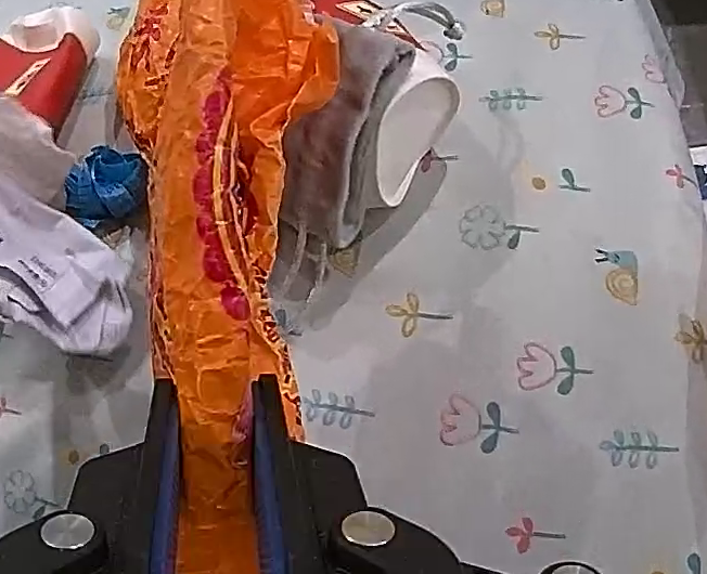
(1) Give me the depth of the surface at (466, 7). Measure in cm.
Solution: Estimated at 27.7cm.
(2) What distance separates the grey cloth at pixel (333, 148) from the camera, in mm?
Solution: About 199mm from the camera.
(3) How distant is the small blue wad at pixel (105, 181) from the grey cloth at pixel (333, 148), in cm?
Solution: roughly 10.1cm
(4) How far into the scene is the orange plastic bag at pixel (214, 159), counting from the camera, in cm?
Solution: About 13.0cm from the camera.
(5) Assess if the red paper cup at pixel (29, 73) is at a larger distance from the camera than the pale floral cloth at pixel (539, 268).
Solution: yes
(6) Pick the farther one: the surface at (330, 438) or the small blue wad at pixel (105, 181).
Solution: I think the small blue wad at pixel (105, 181).
